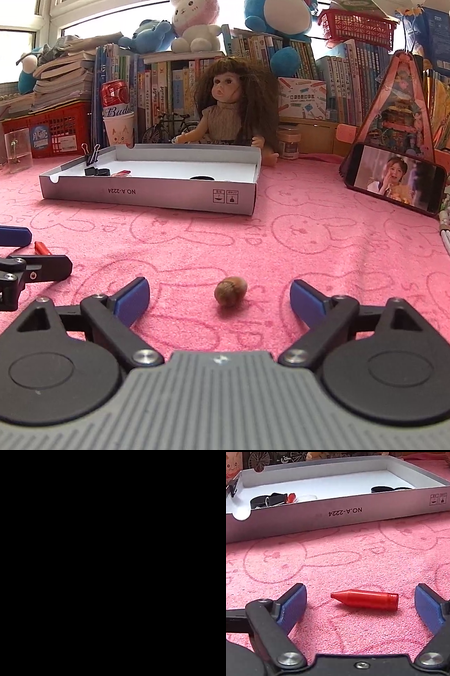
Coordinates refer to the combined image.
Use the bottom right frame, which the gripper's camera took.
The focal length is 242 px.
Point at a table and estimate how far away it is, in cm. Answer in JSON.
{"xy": [396, 553], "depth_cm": 21.9}
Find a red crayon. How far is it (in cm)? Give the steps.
Location: (365, 600)
Endpoints: (330, 596), (398, 602)
Apparent span = √((398 - 330)² + (602 - 596)²) = 68 px
Real span ≈ 4.6 cm
Distance = focal length · real span / apparent span = 242 · 4.6 / 68 = 16.4 cm
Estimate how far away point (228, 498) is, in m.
0.304
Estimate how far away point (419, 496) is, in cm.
28.2
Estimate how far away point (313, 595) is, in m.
0.171
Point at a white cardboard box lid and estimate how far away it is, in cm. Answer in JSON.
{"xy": [338, 516], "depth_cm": 26.0}
